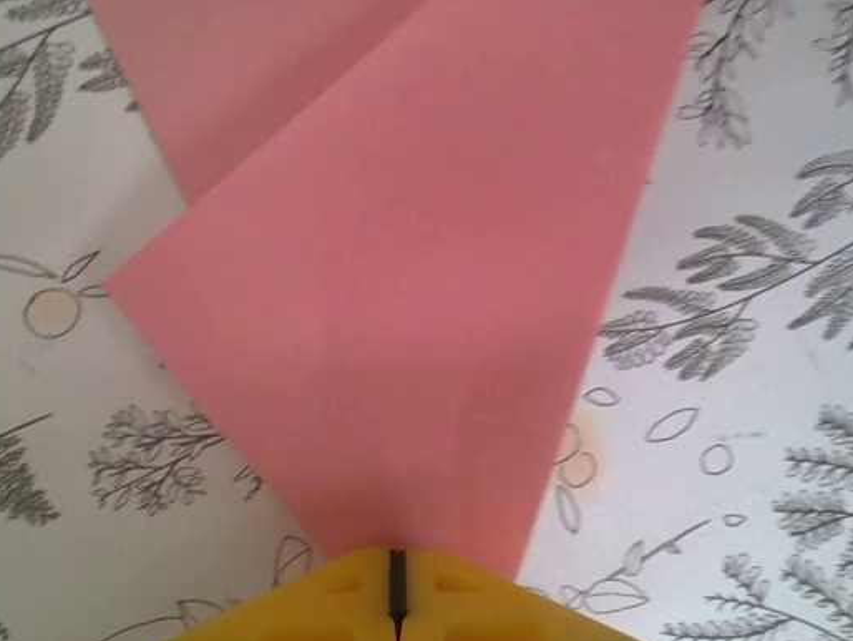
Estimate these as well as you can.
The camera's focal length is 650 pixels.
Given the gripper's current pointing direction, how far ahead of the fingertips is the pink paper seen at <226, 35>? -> 2in
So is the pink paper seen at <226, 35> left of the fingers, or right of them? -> Left
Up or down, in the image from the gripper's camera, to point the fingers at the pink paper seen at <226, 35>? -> Up
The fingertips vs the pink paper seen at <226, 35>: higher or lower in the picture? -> Lower
